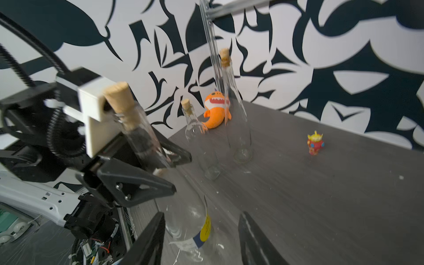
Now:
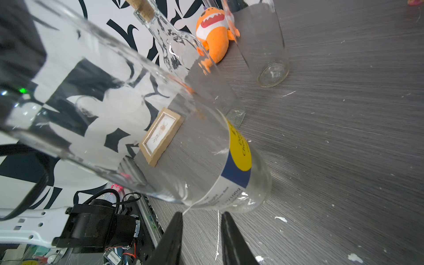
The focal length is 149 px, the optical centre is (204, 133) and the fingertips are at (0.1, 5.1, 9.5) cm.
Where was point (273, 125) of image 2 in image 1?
[233, 188]
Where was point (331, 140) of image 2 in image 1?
[259, 209]
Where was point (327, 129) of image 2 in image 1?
[259, 202]
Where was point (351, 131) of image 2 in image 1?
[269, 208]
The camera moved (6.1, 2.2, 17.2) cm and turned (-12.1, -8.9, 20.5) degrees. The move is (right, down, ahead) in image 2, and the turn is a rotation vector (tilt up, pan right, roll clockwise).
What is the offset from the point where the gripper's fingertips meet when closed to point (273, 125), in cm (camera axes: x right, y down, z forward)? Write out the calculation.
Same point in image 1: (233, 188)
Lens distortion: small, but non-square pixels can throw off triangulation
Depth ≈ 28.1 cm
Right of the camera ≈ 13.2 cm
Down from the camera ≈ -1.3 cm
From the fingertips = (right, down, depth) − fingertips = (13.2, -1.3, 28.1) − (0.1, 5.1, 9.5) = (13.1, -6.4, 18.6) cm
Would the fingertips close on that exact spot? no
